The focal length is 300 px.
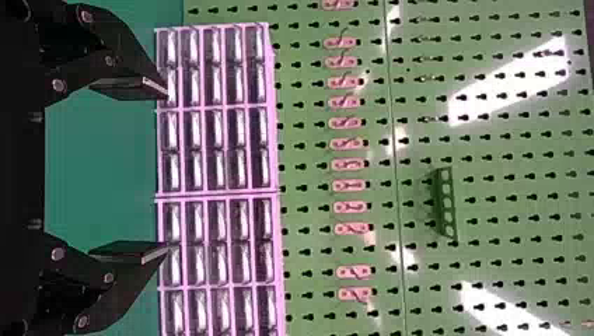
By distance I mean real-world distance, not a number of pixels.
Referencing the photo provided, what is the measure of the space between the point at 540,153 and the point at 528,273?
0.937 feet

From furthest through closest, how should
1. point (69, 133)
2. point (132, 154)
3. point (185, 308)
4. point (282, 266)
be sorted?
point (282, 266) → point (185, 308) → point (132, 154) → point (69, 133)

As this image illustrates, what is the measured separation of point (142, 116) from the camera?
20.64 inches

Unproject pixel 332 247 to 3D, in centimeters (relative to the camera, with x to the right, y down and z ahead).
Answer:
(7.9, 17.7, 70.3)

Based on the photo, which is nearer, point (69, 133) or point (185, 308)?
point (69, 133)

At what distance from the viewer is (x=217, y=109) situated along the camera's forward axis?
0.570 meters

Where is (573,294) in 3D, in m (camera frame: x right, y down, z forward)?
(0.635, 0.286, 0.691)

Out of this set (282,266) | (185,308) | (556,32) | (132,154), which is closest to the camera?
(132,154)

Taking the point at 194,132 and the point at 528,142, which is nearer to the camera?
the point at 194,132

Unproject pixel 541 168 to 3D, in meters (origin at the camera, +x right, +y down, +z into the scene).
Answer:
(0.580, -0.005, 0.714)

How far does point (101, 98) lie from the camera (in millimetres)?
416

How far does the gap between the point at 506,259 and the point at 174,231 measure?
73.4cm

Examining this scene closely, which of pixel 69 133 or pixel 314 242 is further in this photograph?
pixel 314 242

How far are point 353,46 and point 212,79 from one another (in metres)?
0.360

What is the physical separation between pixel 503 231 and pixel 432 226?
0.164 metres

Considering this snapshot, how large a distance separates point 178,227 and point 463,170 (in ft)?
2.101

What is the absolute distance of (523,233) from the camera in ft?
2.306

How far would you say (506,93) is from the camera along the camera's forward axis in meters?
0.726

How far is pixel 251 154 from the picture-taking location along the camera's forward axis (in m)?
0.570

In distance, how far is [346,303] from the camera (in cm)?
69.3

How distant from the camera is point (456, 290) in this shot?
27.33 inches

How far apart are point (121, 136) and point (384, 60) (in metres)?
0.592

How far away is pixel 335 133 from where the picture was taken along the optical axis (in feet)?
2.364
